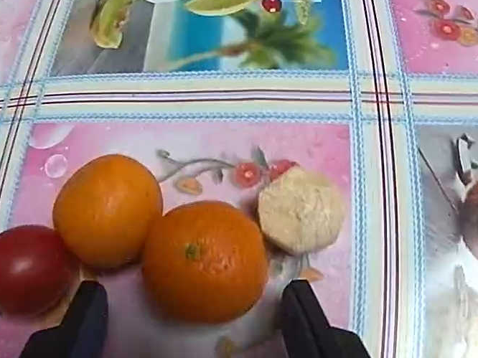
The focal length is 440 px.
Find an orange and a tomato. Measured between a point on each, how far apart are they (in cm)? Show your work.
Orange: pixel (107, 206), depth ≈ 12.2 cm
Tomato: pixel (26, 267), depth ≈ 12.6 cm
Offset in the image plane ≈ 3.3 cm
Depth offset = 12.6 - 12.2 = 0.4 cm
Total distance = √(offset in the image plane² + depth offset²) = √(3.3² + 0.4²) = 3.3 cm
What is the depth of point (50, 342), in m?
0.087
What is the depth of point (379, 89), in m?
0.148
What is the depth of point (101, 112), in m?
0.169
